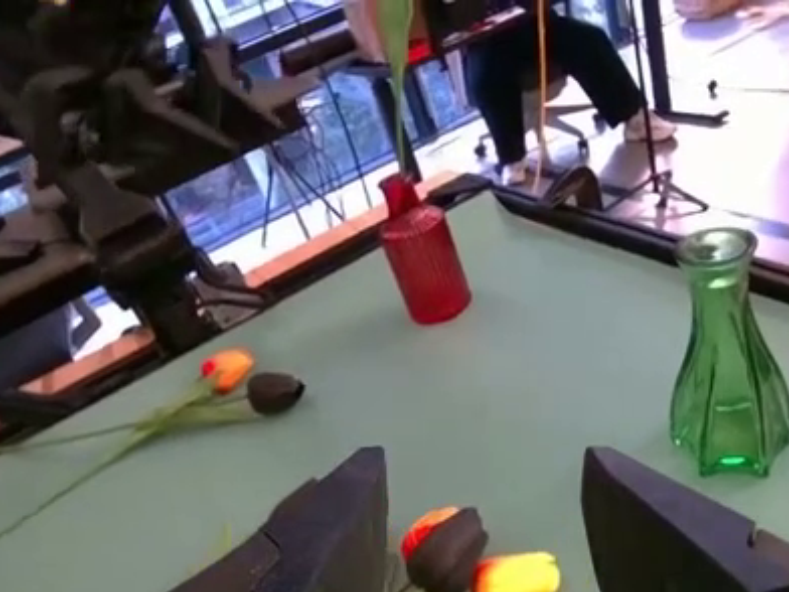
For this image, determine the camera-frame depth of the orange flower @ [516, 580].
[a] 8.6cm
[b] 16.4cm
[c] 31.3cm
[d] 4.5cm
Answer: [c] 31.3cm
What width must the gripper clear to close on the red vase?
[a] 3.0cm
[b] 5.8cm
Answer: [b] 5.8cm
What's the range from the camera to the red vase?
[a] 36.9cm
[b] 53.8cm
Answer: [b] 53.8cm
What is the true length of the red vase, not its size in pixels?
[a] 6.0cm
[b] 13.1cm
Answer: [b] 13.1cm
